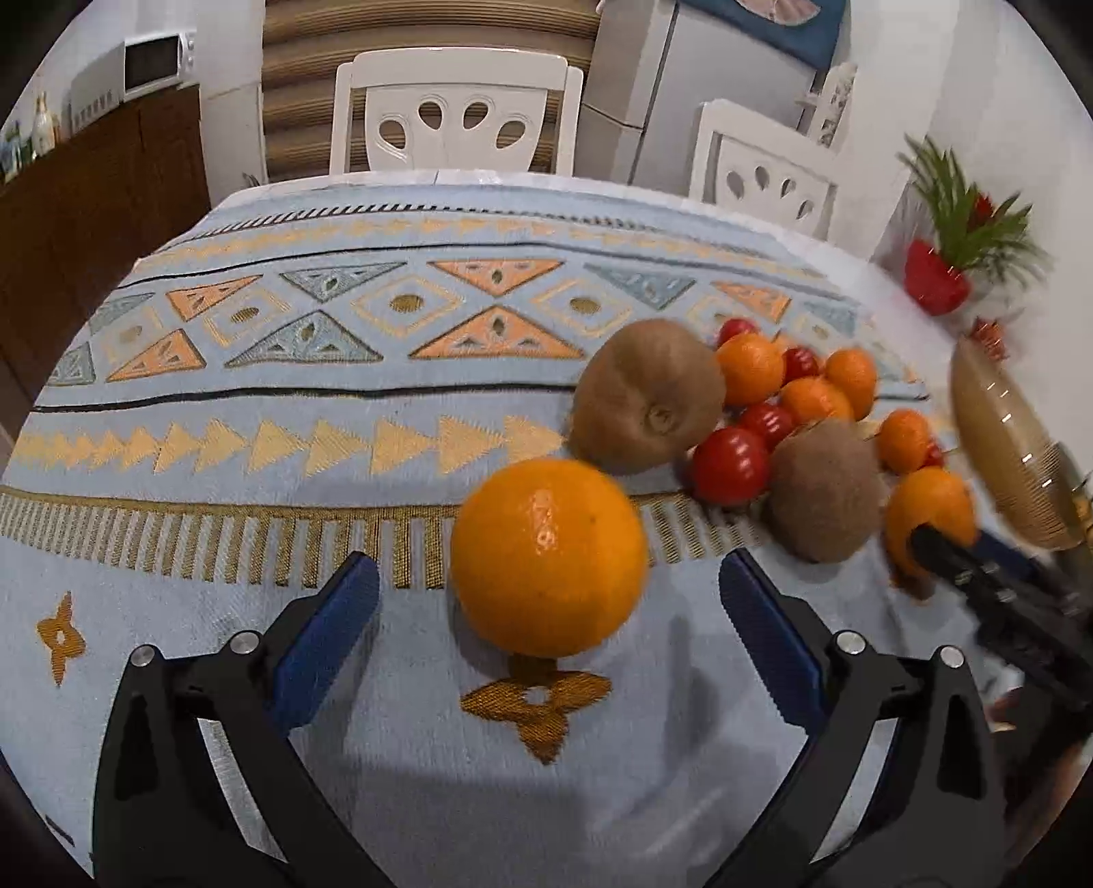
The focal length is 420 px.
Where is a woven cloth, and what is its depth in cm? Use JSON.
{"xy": [301, 383], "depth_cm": 16.7}
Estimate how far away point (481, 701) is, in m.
0.106
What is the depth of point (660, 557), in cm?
14.6
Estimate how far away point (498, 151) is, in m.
0.518
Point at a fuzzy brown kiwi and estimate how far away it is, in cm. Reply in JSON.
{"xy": [650, 393], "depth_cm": 13.9}
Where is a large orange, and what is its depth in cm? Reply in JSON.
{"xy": [548, 544], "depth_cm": 9.4}
